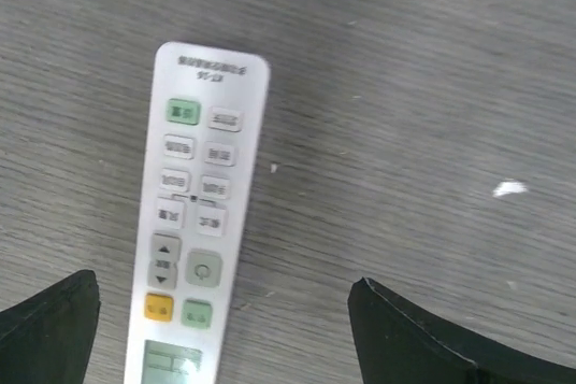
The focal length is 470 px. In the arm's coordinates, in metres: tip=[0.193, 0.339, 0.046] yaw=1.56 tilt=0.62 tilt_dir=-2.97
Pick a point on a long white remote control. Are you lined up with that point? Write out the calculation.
Long white remote control: pixel (209, 88)
Spot straight below the gripper: (228, 274)
Error right in the picture ≈ -0.006 m
Error up in the picture ≈ 0.061 m
Picture right, in the arm's axes = (cos(yaw), sin(yaw)) = (cos(1.56), sin(1.56)) = (0.011, 1.000)
Picture up, in the arm's axes = (-sin(yaw), cos(yaw)) = (-1.000, 0.011)
Move = error right × picture right + error up × picture up = -0.006 × (0.011, 1.000) + 0.061 × (-1.000, 0.011) = (-0.061, -0.005) m
New position = tip + move = (0.193, 0.339) + (-0.061, -0.005) = (0.132, 0.334) m
Distance to move = √((-0.061)² + (-0.005)²) = 0.061 m
Lined up (within 0.02 m)? 0.061 ≥ 0.02, so no
